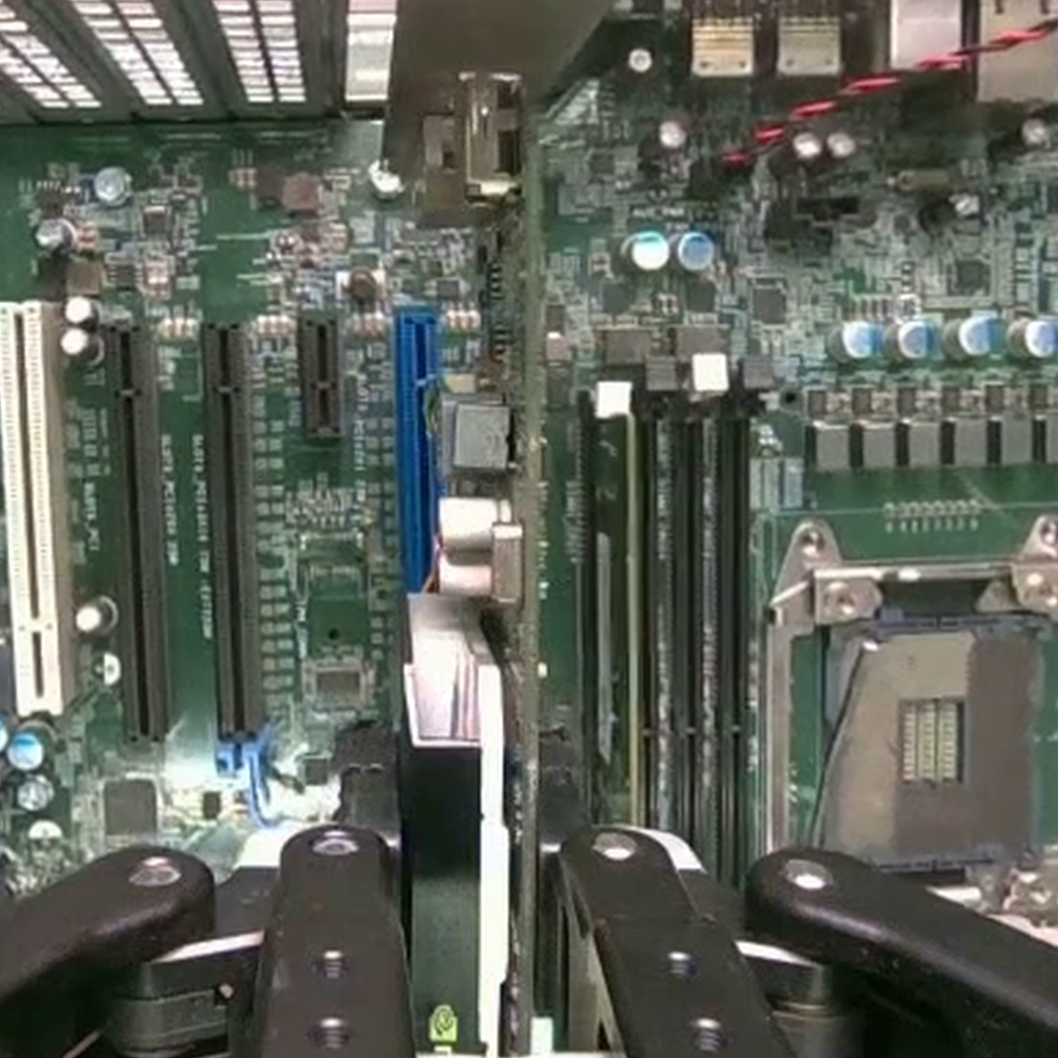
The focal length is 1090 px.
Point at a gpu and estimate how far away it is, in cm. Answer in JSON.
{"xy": [463, 724], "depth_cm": 12.4}
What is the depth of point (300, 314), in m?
0.230
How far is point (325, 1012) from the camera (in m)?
0.079
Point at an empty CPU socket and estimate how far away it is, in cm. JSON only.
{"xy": [930, 724], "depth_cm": 24.5}
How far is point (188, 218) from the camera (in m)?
0.231
